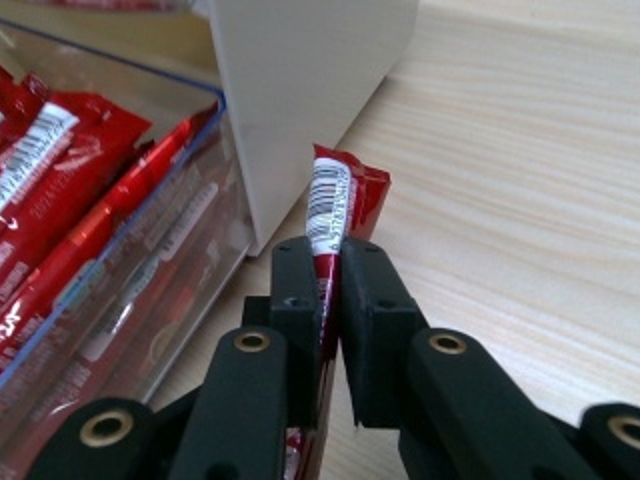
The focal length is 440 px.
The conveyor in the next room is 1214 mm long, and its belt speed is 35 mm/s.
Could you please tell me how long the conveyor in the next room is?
The conveyor in the next room is 1214 mm long.

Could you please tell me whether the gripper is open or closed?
The gripper is closed around a slim red packet.

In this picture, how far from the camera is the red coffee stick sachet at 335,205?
0.111 metres

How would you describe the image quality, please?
Fairly well lit but slightly soft.

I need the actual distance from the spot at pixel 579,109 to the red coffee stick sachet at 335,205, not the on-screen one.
0.180 metres

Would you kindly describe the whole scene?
A black two-fingered gripper is holding a slim red packet with a white barcode label above a pale wood-grain surface. On the left, a clear bin holds more red packets, and a whitish panel stands beside it.

